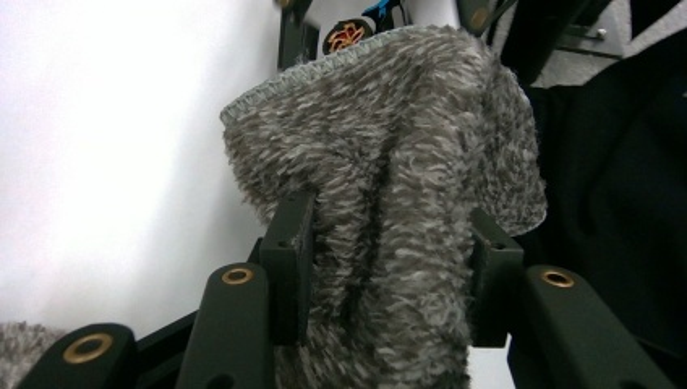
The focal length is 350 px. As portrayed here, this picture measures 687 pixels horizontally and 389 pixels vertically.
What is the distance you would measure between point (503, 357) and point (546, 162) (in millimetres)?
183

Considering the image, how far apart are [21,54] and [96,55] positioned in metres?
0.039

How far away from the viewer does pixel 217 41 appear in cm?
21.6

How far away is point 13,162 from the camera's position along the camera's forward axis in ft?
0.575

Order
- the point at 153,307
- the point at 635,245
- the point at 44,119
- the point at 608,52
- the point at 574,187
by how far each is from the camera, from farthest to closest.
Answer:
the point at 608,52 > the point at 574,187 > the point at 635,245 > the point at 44,119 > the point at 153,307

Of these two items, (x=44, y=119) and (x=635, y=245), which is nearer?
(x=44, y=119)

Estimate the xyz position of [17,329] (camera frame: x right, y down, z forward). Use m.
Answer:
(-0.129, 0.053, 0.138)

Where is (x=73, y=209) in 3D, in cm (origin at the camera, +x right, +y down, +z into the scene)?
(-13.1, 0.7, 16.9)

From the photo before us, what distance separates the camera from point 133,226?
0.168 metres

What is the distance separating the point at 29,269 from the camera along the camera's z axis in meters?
0.157

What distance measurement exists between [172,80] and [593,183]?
0.957 feet

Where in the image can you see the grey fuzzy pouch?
(397,162)

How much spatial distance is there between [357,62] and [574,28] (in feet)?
4.645

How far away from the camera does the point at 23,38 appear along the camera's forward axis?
0.204 meters

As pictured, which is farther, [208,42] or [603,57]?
[603,57]

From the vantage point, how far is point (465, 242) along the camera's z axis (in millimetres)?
77

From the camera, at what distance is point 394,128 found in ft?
0.295

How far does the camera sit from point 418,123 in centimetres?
8.4
